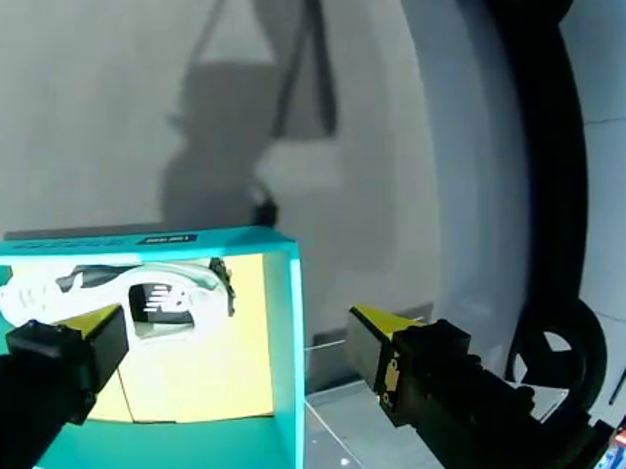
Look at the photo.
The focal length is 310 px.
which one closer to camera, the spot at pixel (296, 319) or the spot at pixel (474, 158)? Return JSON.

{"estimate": "spot at pixel (296, 319)"}

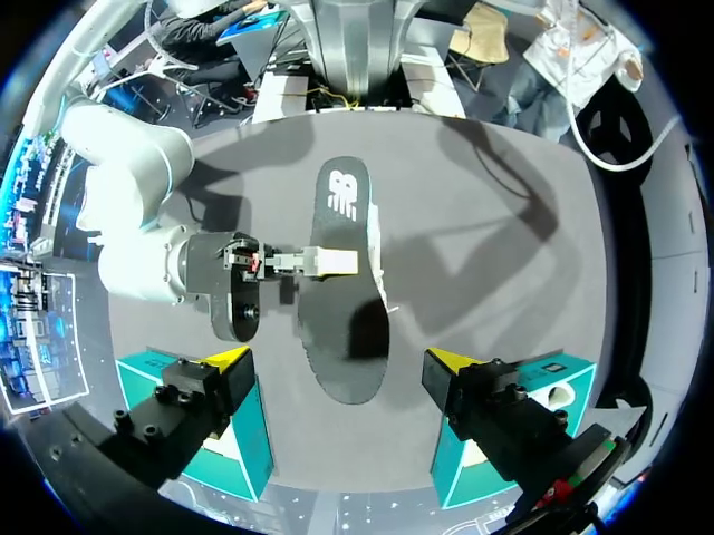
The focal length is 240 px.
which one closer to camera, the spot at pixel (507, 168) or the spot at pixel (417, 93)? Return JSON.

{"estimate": "spot at pixel (507, 168)"}

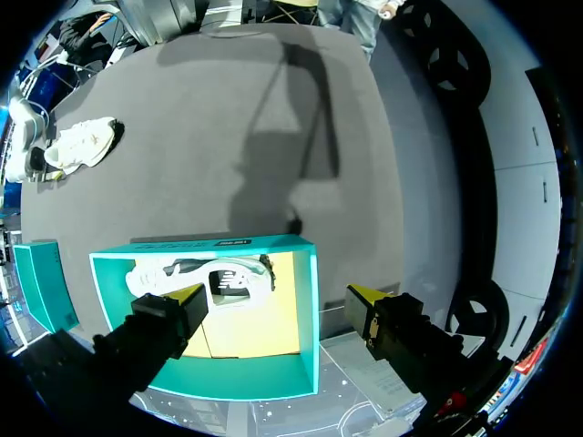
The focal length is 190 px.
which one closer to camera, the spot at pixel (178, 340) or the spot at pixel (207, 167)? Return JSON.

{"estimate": "spot at pixel (178, 340)"}

